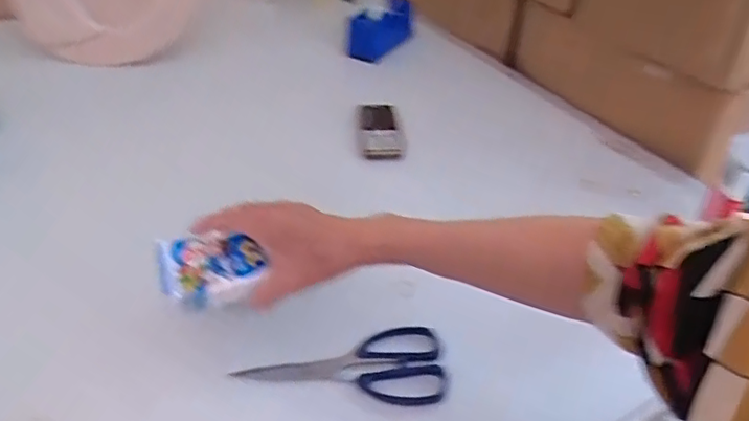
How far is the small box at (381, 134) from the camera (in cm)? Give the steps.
Edges: (381, 103), (381, 159)
Actual size across the view ≈ 7.9 cm
Size in pixels = 159 - 103 = 56 px
Focal length ≈ 600 px
Depth = focal length · actual size / size in pixels = 600 · 7.9 / 56 = 84.6 cm
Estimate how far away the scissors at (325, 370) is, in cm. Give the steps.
Edges: (228, 374), (447, 374)
Actual size across the view ≈ 19.5 cm
Size in pixels = 447 - 228 = 219 px
Depth = focal length · actual size / size in pixels = 600 · 19.5 / 219 = 53.4 cm
